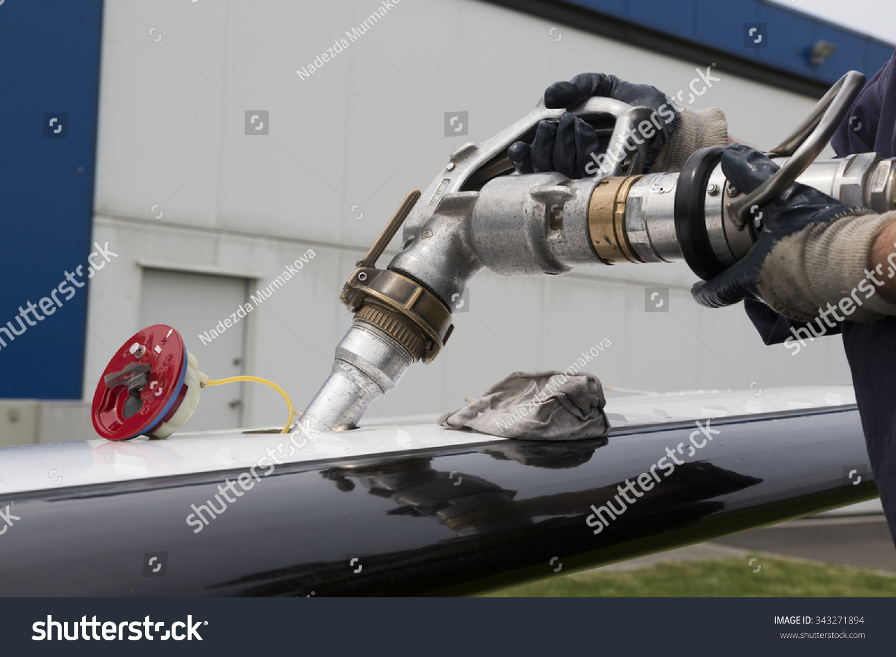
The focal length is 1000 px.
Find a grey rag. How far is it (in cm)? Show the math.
Position in the image: (536, 408)
Edge pixels: (439, 419), (605, 401)
Apparent size = √((605 - 439)² + (419 - 401)²) = 167 px
Real size ≈ 17.0 cm
Distance = focal length × real size / apparent size = 1000 × 17.0 / 167 = 101.8 cm
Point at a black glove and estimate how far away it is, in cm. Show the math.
Position in the image: (773, 230)
Edge pixels: (727, 305), (793, 184)
Apparent size = √((793 - 727)² + (305 - 184)²) = 138 px
Real size ≈ 10.5 cm
Distance = focal length × real size / apparent size = 1000 × 10.5 / 138 = 76.1 cm
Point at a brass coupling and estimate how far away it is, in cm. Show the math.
Position in the image: (397, 297)
Edge pixels: (374, 241), (426, 360)
Apparent size = √((426 - 374)² + (360 - 241)²) = 130 px
Real size ≈ 12.2 cm
Distance = focal length × real size / apparent size = 1000 × 12.2 / 130 = 93.8 cm
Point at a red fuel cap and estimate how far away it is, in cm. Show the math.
Position in the image: (141, 384)
Edge pixels: (107, 438), (175, 330)
Apparent size = √((175 - 107)² + (438 - 330)²) = 128 px
Real size ≈ 11.7 cm
Distance = focal length × real size / apparent size = 1000 × 11.7 / 128 = 91.4 cm
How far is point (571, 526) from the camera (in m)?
0.86
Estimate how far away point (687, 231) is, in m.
0.79
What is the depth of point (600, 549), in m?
0.88
